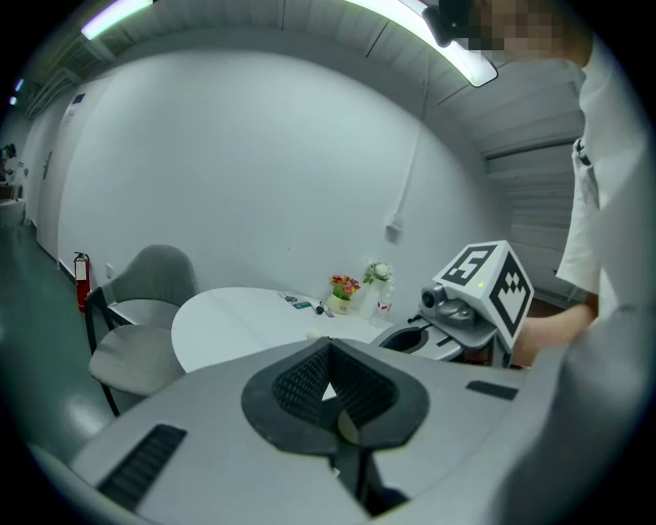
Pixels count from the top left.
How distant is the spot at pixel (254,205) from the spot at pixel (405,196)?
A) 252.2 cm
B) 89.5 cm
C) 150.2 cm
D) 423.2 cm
B) 89.5 cm
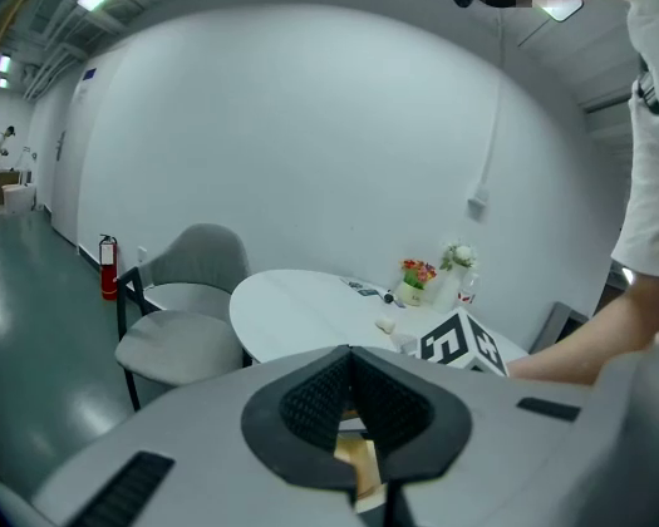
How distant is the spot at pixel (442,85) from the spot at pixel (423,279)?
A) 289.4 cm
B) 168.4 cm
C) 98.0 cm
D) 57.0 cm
C) 98.0 cm
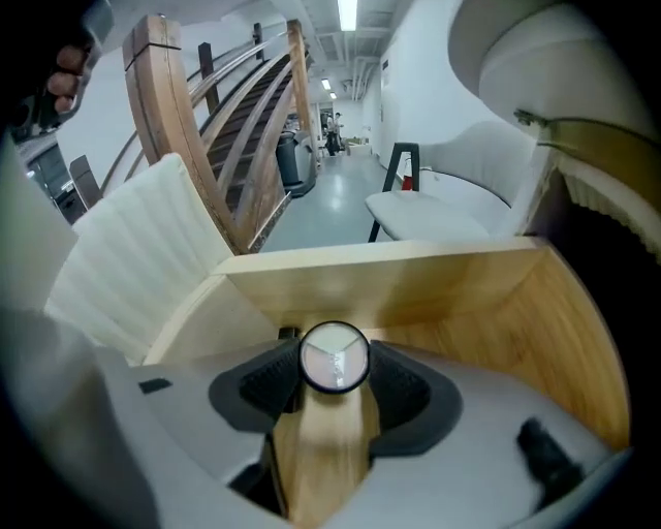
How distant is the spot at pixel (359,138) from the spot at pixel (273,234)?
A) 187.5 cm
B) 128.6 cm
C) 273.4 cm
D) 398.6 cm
D) 398.6 cm
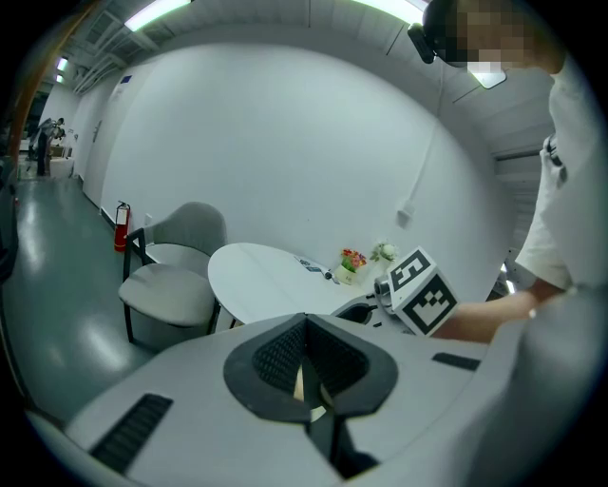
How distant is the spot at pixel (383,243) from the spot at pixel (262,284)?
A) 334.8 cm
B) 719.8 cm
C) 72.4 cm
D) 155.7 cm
C) 72.4 cm
